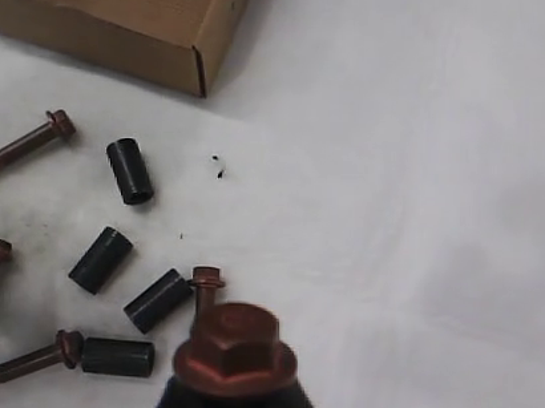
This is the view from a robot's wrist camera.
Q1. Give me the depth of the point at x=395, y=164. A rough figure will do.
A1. Approximately 0.37 meters.

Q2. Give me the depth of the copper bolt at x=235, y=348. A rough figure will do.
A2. Approximately 0.09 meters.

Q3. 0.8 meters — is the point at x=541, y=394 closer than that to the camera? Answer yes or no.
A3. Yes.

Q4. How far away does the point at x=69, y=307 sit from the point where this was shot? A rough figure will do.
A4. Approximately 0.34 meters.

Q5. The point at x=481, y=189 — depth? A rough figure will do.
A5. Approximately 0.37 meters.

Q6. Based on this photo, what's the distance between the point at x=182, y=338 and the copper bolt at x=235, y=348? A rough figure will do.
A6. Approximately 0.25 meters.

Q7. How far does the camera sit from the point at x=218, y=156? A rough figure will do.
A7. Approximately 0.37 meters.

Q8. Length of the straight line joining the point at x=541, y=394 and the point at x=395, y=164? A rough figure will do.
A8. Approximately 0.14 meters.

